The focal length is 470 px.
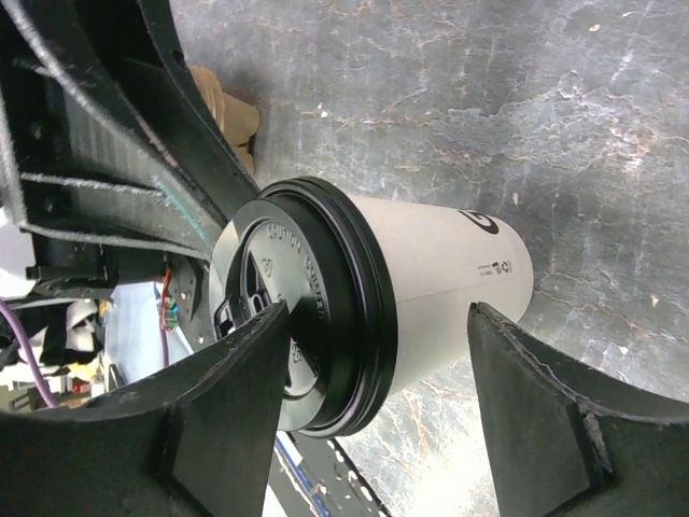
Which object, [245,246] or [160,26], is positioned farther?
[160,26]

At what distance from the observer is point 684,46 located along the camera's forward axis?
0.500 ft

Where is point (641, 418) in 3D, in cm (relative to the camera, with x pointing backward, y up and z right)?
(-5.4, -2.0, 3.7)

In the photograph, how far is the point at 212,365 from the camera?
9.4 centimetres

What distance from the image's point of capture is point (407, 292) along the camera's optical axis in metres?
0.14

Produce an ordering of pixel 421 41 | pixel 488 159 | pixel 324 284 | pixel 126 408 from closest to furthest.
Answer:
pixel 126 408, pixel 324 284, pixel 488 159, pixel 421 41

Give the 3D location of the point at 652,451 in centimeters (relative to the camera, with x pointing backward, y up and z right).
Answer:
(-4.7, -2.1, 3.3)

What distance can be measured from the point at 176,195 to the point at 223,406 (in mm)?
113

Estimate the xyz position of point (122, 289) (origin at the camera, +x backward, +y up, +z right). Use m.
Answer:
(-0.811, -0.051, -0.370)

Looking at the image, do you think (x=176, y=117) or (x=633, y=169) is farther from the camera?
(x=176, y=117)

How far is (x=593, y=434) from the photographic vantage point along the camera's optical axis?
0.198 feet

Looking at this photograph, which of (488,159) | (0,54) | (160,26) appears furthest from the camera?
(488,159)

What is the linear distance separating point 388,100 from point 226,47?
0.754 feet

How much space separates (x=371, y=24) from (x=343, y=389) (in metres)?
0.23

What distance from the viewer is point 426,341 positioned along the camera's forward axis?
145 mm

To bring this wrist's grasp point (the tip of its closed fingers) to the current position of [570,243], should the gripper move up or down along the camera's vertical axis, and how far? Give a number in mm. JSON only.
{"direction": "up", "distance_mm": 23}

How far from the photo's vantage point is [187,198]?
0.18 m

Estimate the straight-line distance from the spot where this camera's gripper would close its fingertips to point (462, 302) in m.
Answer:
0.03

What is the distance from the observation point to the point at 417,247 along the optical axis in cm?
15.2

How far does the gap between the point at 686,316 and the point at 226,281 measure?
169 mm

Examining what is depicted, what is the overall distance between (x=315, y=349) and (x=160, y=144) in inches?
3.96

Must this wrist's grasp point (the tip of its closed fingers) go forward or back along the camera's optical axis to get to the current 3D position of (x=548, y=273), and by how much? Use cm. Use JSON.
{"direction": "forward", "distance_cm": 5.2}

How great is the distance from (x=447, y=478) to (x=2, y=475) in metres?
0.26

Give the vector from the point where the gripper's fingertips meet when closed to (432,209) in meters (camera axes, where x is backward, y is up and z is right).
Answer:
(-0.035, 0.037, 0.024)

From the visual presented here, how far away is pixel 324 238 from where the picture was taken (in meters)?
0.14

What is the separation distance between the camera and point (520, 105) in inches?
8.06

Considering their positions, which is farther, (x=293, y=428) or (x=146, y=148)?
(x=146, y=148)
